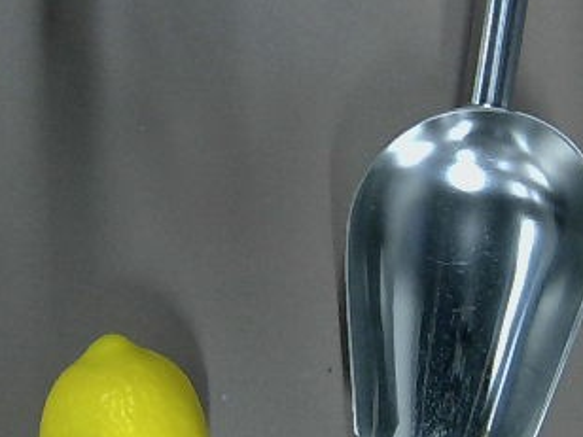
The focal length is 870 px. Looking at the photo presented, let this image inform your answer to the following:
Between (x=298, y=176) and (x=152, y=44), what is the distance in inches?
3.35

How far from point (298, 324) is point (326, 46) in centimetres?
12.0

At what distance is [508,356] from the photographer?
1.156ft

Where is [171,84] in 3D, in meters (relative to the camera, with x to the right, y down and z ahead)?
(-0.052, -0.058, 0.375)

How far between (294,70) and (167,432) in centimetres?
16.2

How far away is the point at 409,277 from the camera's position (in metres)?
0.350

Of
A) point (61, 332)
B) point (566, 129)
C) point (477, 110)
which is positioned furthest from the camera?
point (566, 129)

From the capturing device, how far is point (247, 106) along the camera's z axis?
377mm

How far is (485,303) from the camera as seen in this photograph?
351 millimetres

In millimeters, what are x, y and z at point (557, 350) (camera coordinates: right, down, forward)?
(102, 51, 352)

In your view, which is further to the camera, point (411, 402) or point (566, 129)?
point (566, 129)

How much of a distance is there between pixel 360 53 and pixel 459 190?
0.079 m

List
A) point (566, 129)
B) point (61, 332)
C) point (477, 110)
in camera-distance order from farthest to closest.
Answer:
point (566, 129)
point (61, 332)
point (477, 110)

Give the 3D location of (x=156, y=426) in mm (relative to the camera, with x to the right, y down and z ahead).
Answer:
(-48, 75, 310)

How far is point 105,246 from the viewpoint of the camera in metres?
0.367

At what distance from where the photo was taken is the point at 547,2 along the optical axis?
391mm

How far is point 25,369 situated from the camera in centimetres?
36.1

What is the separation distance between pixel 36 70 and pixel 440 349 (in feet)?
0.671

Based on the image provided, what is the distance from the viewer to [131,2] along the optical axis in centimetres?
37.5

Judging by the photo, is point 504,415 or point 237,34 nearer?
point 504,415

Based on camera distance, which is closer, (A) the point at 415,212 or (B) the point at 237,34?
(A) the point at 415,212

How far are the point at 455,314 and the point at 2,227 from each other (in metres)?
0.190

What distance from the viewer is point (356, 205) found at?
0.345 metres
